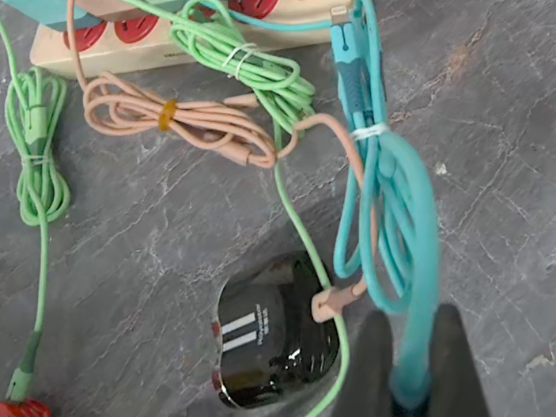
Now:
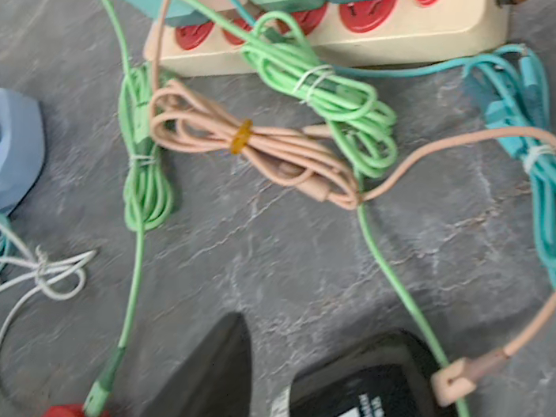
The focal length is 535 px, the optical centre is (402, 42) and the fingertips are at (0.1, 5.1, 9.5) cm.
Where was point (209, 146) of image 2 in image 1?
[139, 127]
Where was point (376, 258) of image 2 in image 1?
[282, 199]
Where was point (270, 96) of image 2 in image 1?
[168, 90]
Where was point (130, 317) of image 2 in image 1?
[43, 306]
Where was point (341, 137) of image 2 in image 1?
[268, 102]
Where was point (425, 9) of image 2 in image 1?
[303, 0]
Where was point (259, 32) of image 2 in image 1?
[185, 16]
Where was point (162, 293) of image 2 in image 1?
[78, 282]
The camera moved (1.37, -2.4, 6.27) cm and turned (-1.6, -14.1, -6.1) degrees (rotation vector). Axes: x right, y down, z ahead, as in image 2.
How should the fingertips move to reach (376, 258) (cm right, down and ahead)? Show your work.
Match in image 1: (282, 199)
Lens distortion: small
Without the rotation = (282, 199) rotated by (1.6, 14.1, 6.1) degrees = (401, 173)
Shift in y = 173 - 258 = -85 px
Pixels from centre = 173 - 42 = 131 px
Depth = (focal length * move down - pixels from centre * move ahead) / shift = (535 * (-2.4) - 131 * 6.27) / (-85) = (-1284 - 821.37) / (-85) = -2105.37 / (-85) = 24.8 cm
Right of the camera ~ -1.2 cm
Down from the camera ~ 9.3 cm
From the fingertips = (right, down, depth) - fingertips = (-1.2, 9.3, 24.8) - (0.1, 5.1, 9.5) = (-1.3, 4.2, 15.3) cm
Would closing now pinch that exact spot? no
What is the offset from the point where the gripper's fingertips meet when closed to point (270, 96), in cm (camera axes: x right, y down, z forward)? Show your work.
Match in image 1: (168, 90)
Lens distortion: small
Without the rotation = (168, 90) rotated by (1.6, 14.1, 6.1) degrees = (310, 55)
Shift in y = 55 - 96 = -41 px
Pixels from centre = 55 - 42 = 13 px
Depth = (focal length * move down - pixels from centre * move ahead) / shift = (535 * (-2.4) - 13 * 6.27) / (-41) = (-1284 - 81.51) / (-41) = -1365.51 / (-41) = 33.3 cm
Right of the camera ~ -8.2 cm
Down from the camera ~ 3.1 cm
From the fingertips = (right, down, depth) - fingertips = (-8.2, 3.1, 33.3) - (0.1, 5.1, 9.5) = (-8.3, -2.0, 23.8) cm
Would closing now pinch that exact spot? no
